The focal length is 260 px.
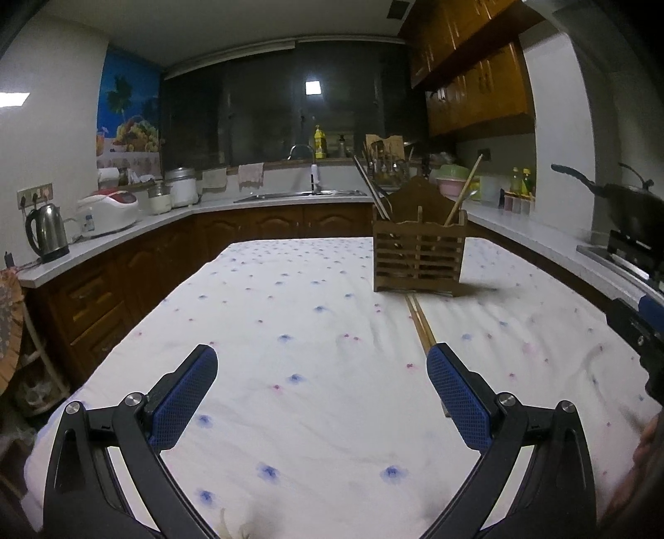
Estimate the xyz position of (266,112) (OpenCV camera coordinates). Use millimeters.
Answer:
(-448, -1340, 1813)

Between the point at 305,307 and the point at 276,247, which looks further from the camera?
the point at 276,247

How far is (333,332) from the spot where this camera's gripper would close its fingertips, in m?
0.18

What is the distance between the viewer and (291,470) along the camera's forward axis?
14.0 centimetres

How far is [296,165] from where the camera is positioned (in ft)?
5.89

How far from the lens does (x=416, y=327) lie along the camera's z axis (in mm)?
298

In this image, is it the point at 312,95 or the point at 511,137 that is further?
the point at 312,95

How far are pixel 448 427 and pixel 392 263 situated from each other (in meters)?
0.26

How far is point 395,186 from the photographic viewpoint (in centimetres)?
165.4

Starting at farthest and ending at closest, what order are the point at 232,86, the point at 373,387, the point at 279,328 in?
the point at 232,86, the point at 279,328, the point at 373,387

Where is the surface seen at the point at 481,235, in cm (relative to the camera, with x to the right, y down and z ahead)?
(57.7, -13.5, 78.0)

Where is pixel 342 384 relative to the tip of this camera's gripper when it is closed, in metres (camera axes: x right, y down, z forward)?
(0.022, 0.069, 0.092)

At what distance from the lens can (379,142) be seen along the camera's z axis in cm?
154.2

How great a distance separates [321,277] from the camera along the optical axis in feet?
1.51

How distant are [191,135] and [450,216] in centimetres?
234.7

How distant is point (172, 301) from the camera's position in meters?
0.38

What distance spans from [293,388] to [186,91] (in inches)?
104.13

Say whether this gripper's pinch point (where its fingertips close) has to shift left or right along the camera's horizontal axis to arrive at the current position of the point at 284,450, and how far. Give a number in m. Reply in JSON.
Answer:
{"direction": "left", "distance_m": 0.026}

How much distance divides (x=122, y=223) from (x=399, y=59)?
2.37 m

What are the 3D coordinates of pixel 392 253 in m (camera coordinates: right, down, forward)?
(0.110, -0.030, 0.374)

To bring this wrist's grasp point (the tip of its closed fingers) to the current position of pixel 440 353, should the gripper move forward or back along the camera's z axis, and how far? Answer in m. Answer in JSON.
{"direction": "back", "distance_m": 0.036}

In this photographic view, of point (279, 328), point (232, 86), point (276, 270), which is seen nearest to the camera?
point (279, 328)

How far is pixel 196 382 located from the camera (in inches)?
3.29

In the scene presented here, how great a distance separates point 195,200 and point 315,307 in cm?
173.3

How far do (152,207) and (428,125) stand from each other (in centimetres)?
212.1

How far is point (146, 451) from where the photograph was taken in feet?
0.14

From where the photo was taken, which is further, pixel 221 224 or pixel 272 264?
pixel 221 224
